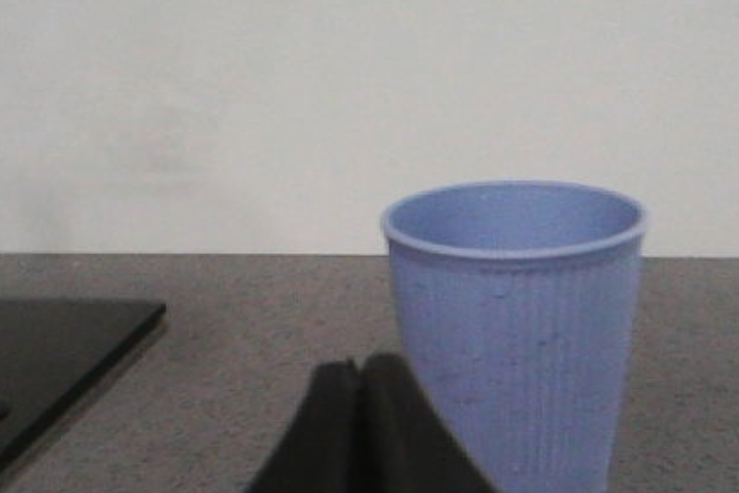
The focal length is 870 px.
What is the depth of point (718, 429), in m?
0.348
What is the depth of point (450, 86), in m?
0.545
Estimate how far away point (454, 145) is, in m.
0.554
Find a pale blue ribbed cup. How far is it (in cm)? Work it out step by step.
Pixel: (516, 270)
Edges: (404, 349), (624, 376)
Apparent size = √((624 − 404)² + (376 − 349)²) = 222 px
True size ≈ 6.6 cm
Depth = focal length × true size / apparent size = 870 × 6.6 / 222 = 25.9 cm
